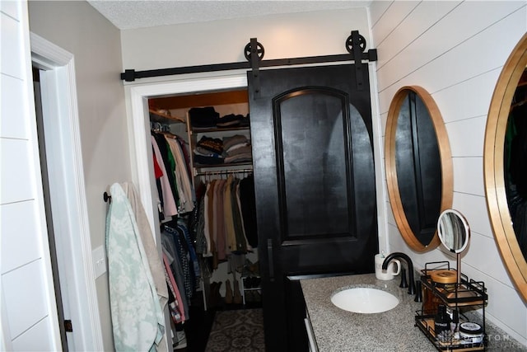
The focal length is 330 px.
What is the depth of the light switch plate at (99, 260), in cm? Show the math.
Endpoints: (98, 246), (100, 276)
Real size ≈ 14.4 cm
Apparent size = √((100 − 98)² + (276 − 246)²) = 30 px
Distance from the camera = focal length × real size / apparent size = 330 × 14.4 / 30 = 158.4 cm
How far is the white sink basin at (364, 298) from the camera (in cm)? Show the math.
Endpoints: (330, 298), (399, 302)
Real size ≈ 34.6 cm
Apparent size = √((399 − 330)² + (302 − 298)²) = 69 px
Distance from the camera = focal length × real size / apparent size = 330 × 34.6 / 69 = 165.5 cm
